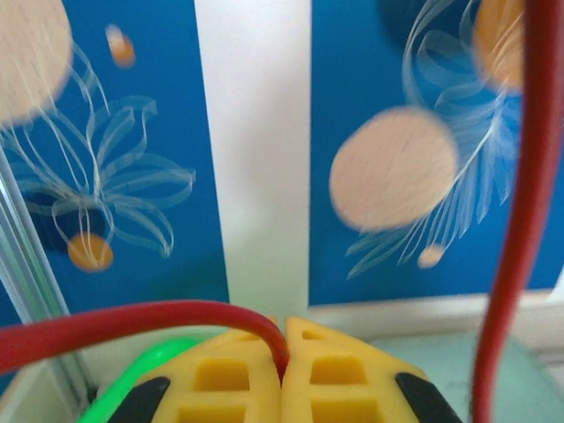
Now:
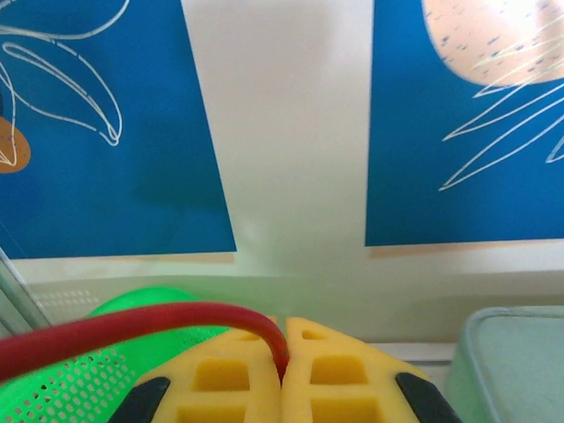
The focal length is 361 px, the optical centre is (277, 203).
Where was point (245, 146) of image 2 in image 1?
[242, 255]
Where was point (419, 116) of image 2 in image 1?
[333, 241]
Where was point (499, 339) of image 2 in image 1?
hidden
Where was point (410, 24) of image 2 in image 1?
[326, 203]
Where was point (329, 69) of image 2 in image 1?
[288, 220]
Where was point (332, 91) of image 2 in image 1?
[290, 230]
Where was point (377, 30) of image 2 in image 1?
[311, 205]
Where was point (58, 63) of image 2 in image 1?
[143, 214]
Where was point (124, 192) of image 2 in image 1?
[166, 280]
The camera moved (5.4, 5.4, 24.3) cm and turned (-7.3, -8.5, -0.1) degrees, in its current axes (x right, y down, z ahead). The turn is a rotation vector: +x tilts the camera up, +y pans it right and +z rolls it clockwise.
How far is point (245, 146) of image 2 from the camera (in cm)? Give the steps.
Same point in image 1: (242, 255)
Lens distortion: small
With the camera's turn undone = (242, 255) rotated by (7.3, 8.5, 0.1) degrees = (296, 208)
Shift in y = 208 − 146 = 62 px
Pixels from centre = 208 − 203 = 5 px
Depth = (focal length × move down − pixels from centre × move ahead) / shift = (361 × 5.4 − 5 × 24.3) / 62 = (1949.4 − 121.5) / 62 = 1827.9 / 62 = 29.5 cm
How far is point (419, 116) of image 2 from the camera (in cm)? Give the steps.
Same point in image 1: (333, 241)
Lens distortion: small
With the camera's turn undone = (333, 241) rotated by (7.3, 8.5, 0.1) degrees = (389, 195)
Shift in y = 195 − 116 = 79 px
Pixels from centre = 195 − 203 = -8 px
Depth = (focal length × move down − pixels from centre × move ahead) / shift = (361 × 5.4 − (-8) × 24.3) / 79 = (1949.4 − (-194.4)) / 79 = 2143.8 / 79 = 27.1 cm
